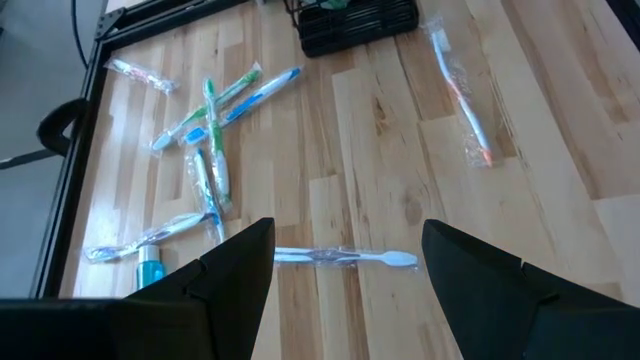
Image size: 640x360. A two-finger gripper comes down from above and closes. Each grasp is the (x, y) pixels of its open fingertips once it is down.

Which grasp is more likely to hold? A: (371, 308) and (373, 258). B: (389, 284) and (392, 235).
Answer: B

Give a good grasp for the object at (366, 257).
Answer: [[384, 275], [392, 241]]

